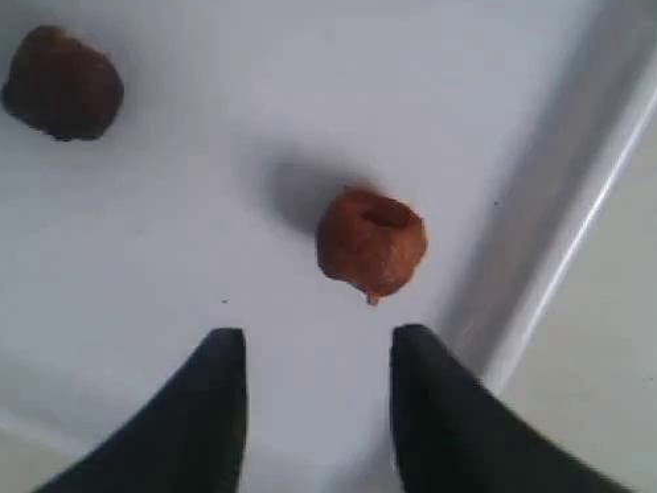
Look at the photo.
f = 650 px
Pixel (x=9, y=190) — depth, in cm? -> I'd estimate 17 centimeters.
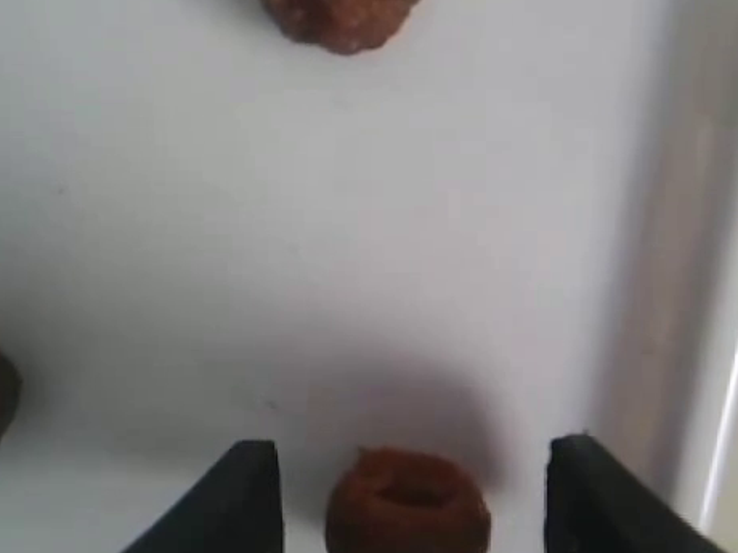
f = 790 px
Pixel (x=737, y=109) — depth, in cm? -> I'd estimate 12 centimeters.
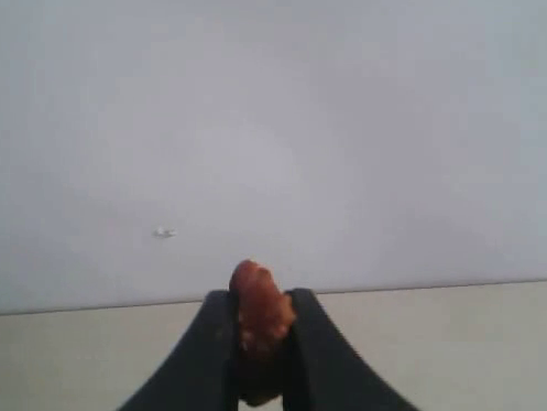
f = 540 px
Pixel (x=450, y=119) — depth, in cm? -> I'd estimate 32 centimeters.
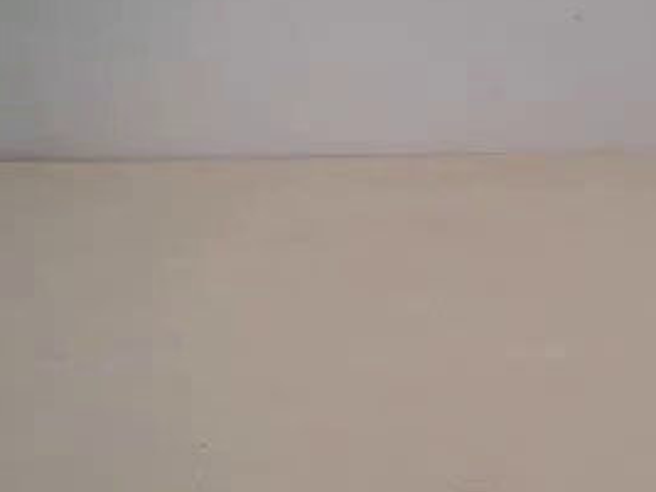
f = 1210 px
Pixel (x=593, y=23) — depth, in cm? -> I'd estimate 66 centimeters.
